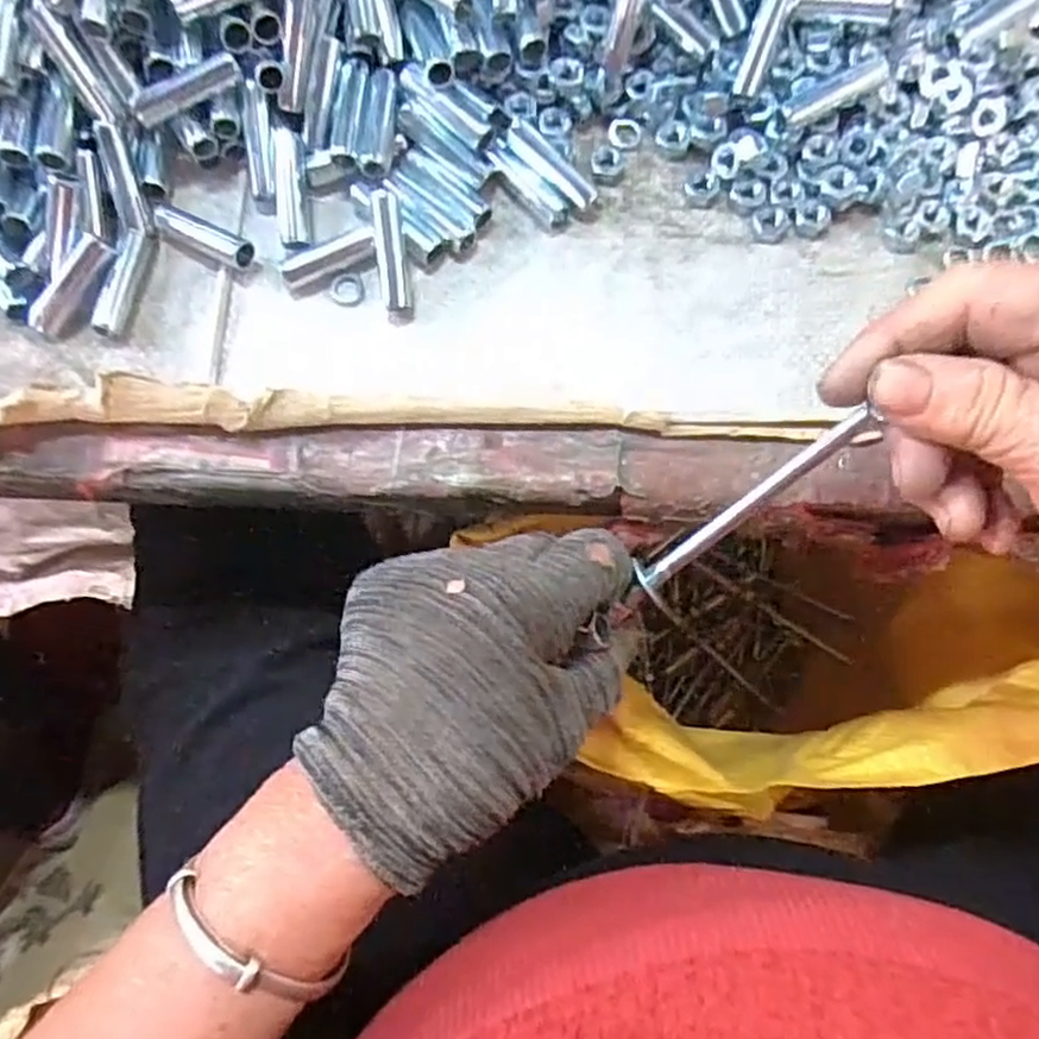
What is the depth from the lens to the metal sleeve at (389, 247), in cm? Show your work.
Opposite edges: (380, 188), (401, 321)
True size across the line of sight: about 5.2 cm
Apparent size = sqrt((401 - 380)^2 + (321 - 188)^2) = 135 px
Focal length: about 820 px
Distance from the camera = focal length * true size / apparent size = 820 * 5.2 / 135 = 31.6 cm
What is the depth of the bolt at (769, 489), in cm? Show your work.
Opposite edges: (637, 588), (867, 407)
True size across the line of sight: about 9.3 cm
Apparent size = sqrt((867 - 637)^2 + (588 - 407)^2) = 293 px
Distance from the camera = focal length * true size / apparent size = 820 * 9.3 / 293 = 26.0 cm
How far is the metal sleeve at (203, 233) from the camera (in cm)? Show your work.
Opposite edges: (152, 213), (253, 260)
True size across the line of sight: about 4.4 cm
Apparent size = sqrt((253 - 152)^2 + (260 - 213)^2) = 111 px
Distance from the camera = focal length * true size / apparent size = 820 * 4.4 / 111 = 32.5 cm
